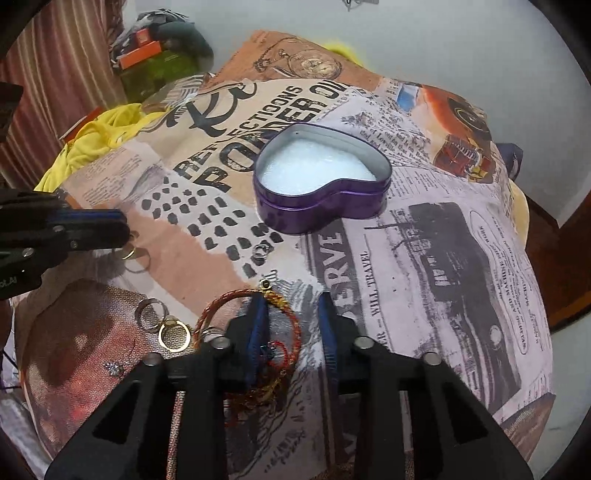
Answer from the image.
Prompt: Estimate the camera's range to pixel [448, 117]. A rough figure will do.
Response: Approx. 0.38 m

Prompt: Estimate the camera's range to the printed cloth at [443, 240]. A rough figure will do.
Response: Approx. 0.14 m

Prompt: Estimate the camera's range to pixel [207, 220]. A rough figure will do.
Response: Approx. 0.16 m

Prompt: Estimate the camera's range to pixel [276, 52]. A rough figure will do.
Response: Approx. 0.42 m

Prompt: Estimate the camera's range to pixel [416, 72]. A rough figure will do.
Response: Approx. 0.83 m

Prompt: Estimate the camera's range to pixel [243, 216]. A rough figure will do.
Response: Approx. 0.16 m

